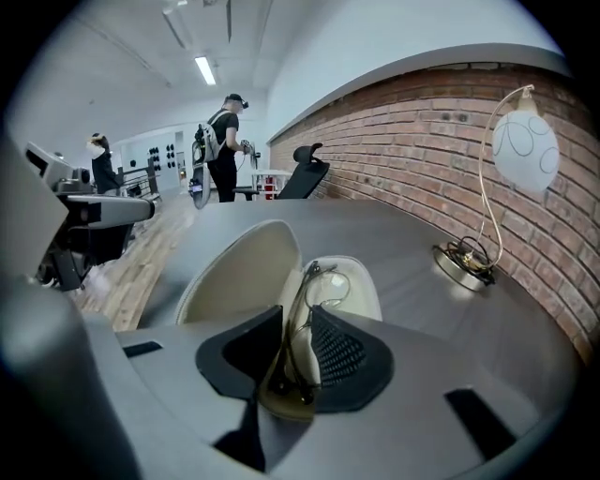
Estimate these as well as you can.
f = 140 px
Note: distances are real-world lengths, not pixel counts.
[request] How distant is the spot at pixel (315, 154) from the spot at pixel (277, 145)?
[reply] Approx. 7.0 ft
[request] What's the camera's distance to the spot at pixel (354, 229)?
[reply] Approx. 1.2 ft
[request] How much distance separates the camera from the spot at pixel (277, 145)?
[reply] Approx. 9.6 ft
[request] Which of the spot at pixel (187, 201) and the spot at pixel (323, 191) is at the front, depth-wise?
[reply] The spot at pixel (323, 191)
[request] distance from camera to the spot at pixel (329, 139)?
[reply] Approx. 3.5 ft
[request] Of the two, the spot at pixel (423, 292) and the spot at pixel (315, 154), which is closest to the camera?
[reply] The spot at pixel (423, 292)
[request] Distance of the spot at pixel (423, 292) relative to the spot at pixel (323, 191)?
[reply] Approx. 4.0 ft
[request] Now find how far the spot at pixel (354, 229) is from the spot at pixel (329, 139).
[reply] Approx. 3.7 ft
